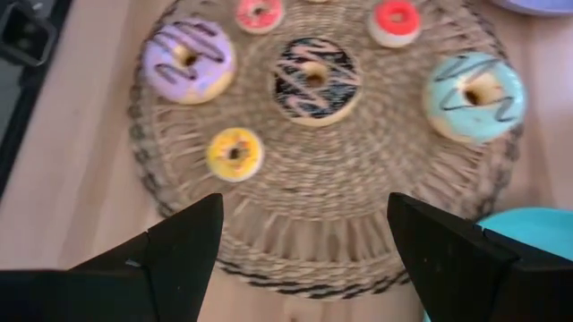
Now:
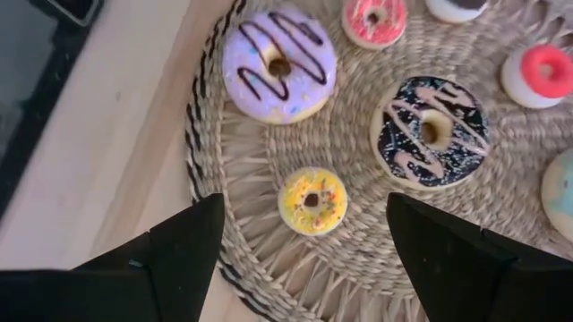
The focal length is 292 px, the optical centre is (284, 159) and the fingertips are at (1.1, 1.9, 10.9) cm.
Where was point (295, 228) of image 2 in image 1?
[222, 177]
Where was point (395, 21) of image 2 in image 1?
[272, 8]
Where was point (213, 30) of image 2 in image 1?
[141, 49]
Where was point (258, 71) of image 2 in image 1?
[170, 64]
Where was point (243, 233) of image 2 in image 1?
[186, 194]
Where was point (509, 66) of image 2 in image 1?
[370, 20]
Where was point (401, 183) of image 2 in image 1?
[303, 125]
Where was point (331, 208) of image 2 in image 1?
[247, 154]
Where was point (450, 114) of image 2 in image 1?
[323, 60]
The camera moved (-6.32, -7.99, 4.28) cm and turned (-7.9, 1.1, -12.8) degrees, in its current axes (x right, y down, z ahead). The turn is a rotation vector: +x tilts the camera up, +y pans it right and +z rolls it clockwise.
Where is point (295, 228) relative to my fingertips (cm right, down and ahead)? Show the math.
Same point in image 1: (222, 177)
Lens distortion: small
Corrected for the turn = (222, 177) rotated by (7.9, -1.1, 12.8) degrees = (218, 122)
Disparity in y = 122 − 228 = -106 px
Pixels from centre = 122 − 159 = -37 px
Depth = (focal length × move down − pixels from centre × move ahead) ÷ disparity = (292 × (-7.99) − (-37) × 4.28) ÷ (-106) = (-2333.08 − (-158.36)) ÷ (-106) = -2174.72 ÷ (-106) = 20.5 cm
Right of the camera = (x − centre x) × depth ÷ focal length = (295 − 284) × 20.5 ÷ 292 = 0.8 cm
Down from the camera = (y − centre y) × depth ÷ focal length = (228 − 159) × 20.5 ÷ 292 = 4.8 cm
From the fingertips = (right, down, depth) − fingertips = (0.8, 4.8, 20.5) − (1.1, 1.9, 10.9) = (-0.3, 2.9, 9.6) cm
Between the fingers? no
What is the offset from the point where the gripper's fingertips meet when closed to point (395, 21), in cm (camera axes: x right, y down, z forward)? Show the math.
Same point in image 1: (272, 8)
Lens distortion: small
Corrected for the turn = (272, 8) rotated by (7.9, -1.1, 12.8) degrees = (307, -46)
Disparity in x = 307 − 395 = -88 px
Pixels from centre = 307 − 284 = 23 px
Depth = (focal length × move right − pixels from centre × move ahead) ÷ disparity = (292 × (-6.32) − 23 × 4.28) ÷ (-88) = (-1845.44 − 98.44) ÷ (-88) = -1943.88 ÷ (-88) = 22.1 cm
Right of the camera = (x − centre x) × depth ÷ focal length = (395 − 284) × 22.1 ÷ 292 = 8.4 cm
Down from the camera = (y − centre y) × depth ÷ focal length = (21 − 159) × 22.1 ÷ 292 = -10.4 cm
From the fingertips = (right, down, depth) − fingertips = (8.4, -10.4, 22.1) − (1.1, 1.9, 10.9) = (7.3, -12.3, 11.2) cm
Between the fingers? no
